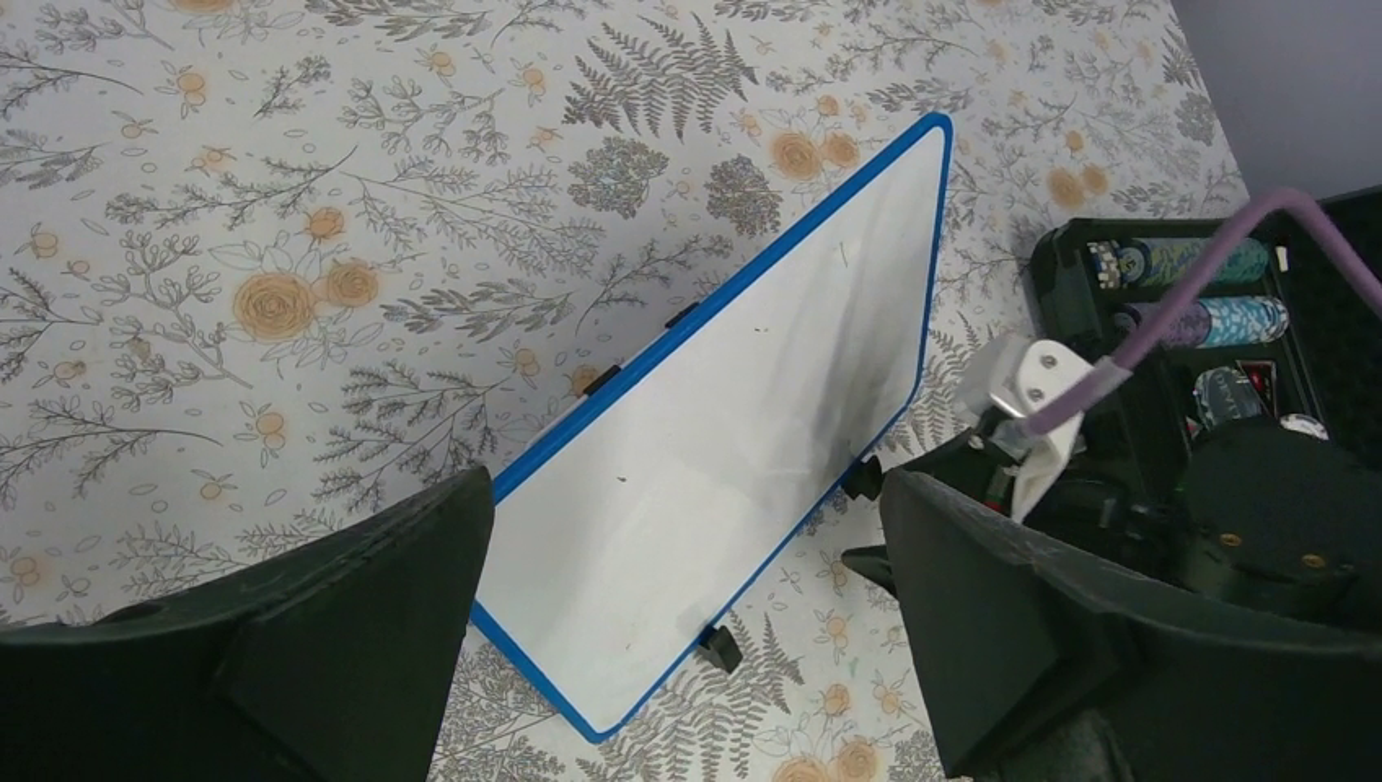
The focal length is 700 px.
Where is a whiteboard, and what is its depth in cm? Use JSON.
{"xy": [659, 492], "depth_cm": 28.6}
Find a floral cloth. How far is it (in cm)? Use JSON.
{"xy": [372, 207], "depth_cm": 40.9}
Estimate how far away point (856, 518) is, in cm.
46.7
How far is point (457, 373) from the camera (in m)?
0.405
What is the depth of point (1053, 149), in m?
0.611
